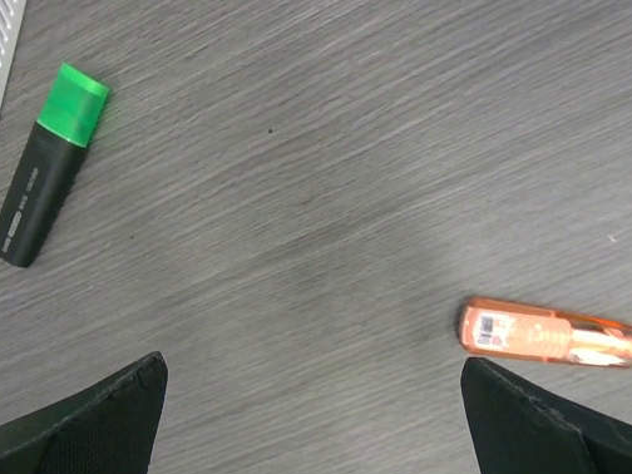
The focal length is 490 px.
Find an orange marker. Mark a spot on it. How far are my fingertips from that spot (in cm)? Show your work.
Where the fingertips would meet: at (318, 364), depth: about 14.9 cm
Orange marker: at (502, 329), depth: about 22.8 cm
Ahead = object depth - fingertip depth = 22.8 - 14.9 = 7.9 cm
Right of the fingertips: about 8.3 cm
Down from the fingertips: about -0.6 cm
Distance = sqrt(ahead^2 + right^2 + down^2) = sqrt(7.9^2 + 8.3^2 + (-0.6)^2) = 11.5 cm
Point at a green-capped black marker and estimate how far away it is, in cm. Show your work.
Position in the image: (54, 153)
Opposite edges: (10, 262), (85, 76)
Apparent size = sqrt((85 - 10)^2 + (262 - 76)^2) = 201 px
Physical size: about 10.3 cm
Distance from the camera = focal length * physical size / apparent size = 490 * 10.3 / 201 = 25.1 cm
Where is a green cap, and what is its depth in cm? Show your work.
Position in the image: (75, 100)
Opposite edges: (60, 137), (87, 76)
Apparent size = sqrt((87 - 60)^2 + (137 - 76)^2) = 67 px
Physical size: about 3.2 cm
Distance from the camera = focal length * physical size / apparent size = 490 * 3.2 / 67 = 23.4 cm
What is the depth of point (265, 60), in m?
0.239
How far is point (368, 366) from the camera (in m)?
0.253
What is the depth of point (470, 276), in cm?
24.1
